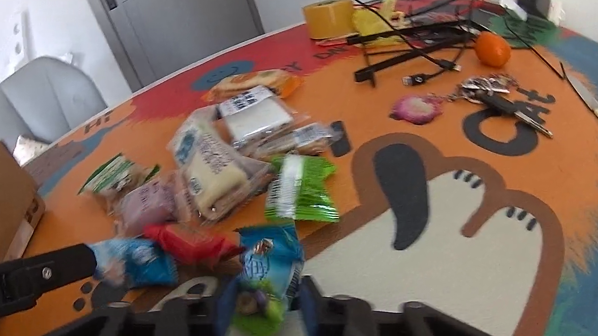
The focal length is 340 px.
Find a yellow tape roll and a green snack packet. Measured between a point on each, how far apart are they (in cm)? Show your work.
Yellow tape roll: at (327, 19), depth ≈ 42.6 cm
Green snack packet: at (297, 195), depth ≈ 19.3 cm
Offset across the image ≈ 26.9 cm
Depth offset = 42.6 - 19.3 = 23.3 cm
Distance = √(offset across the image² + depth offset²) = √(26.9² + 23.3²) = 35.6 cm
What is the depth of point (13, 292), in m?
0.103
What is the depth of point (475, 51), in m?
0.290
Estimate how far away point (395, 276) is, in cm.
16.1
